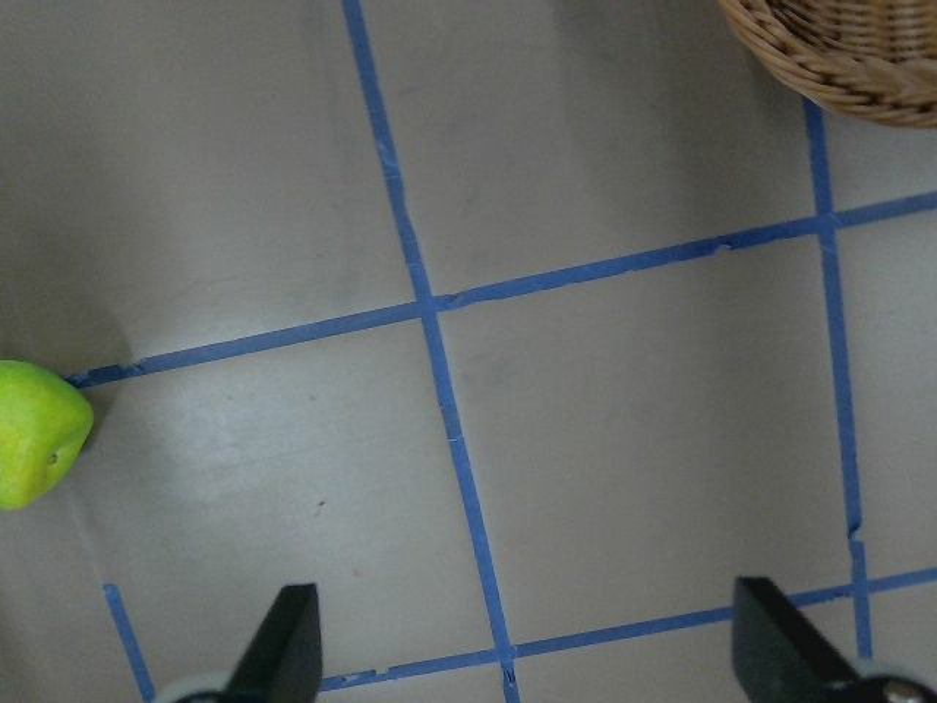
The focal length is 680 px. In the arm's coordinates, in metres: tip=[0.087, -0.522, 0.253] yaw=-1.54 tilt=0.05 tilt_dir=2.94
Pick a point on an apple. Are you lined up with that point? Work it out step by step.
Apple: at (47, 418)
Where the gripper would land: (497, 378)
Offset right in the image ≈ -0.245 m
Offset up in the image ≈ -0.007 m
Image right, in the arm's axes = (cos(yaw), sin(yaw)) = (cos(-1.54), sin(-1.54)) = (0.031, -1.000)
Image up, in the arm's axes = (-sin(yaw), cos(yaw)) = (1.000, 0.031)
Move = offset right * image right + offset up * image up = -0.245 * (0.031, -1.000) + (-0.007) * (1.000, 0.031) = (-0.015, 0.245) m
Goal = tip + move = (0.087, -0.522) + (-0.015, 0.245) = (0.072, -0.277) m
Distance to move = sqrt((-0.015)^2 + 0.245^2) = 0.245 m
Lined up (within 0.02 m)? 0.245 >= 0.02, so no
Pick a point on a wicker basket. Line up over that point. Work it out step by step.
Wicker basket: at (860, 57)
Where the gripper would land: (497, 378)
Offset right in the image ≈ 0.194 m
Offset up in the image ≈ 0.175 m
Image right, in the arm's axes = (cos(yaw), sin(yaw)) = (cos(-1.54), sin(-1.54)) = (0.031, -1.000)
Image up, in the arm's axes = (-sin(yaw), cos(yaw)) = (1.000, 0.031)
Move = offset right * image right + offset up * image up = 0.194 * (0.031, -1.000) + 0.175 * (1.000, 0.031) = (0.181, -0.189) m
Goal = tip + move = (0.087, -0.522) + (0.181, -0.189) = (0.268, -0.711) m
Distance to move = sqrt(0.181^2 + (-0.189)^2) = 0.262 m
Lined up before moving (within 0.02 m)? 0.262 >= 0.02, so no
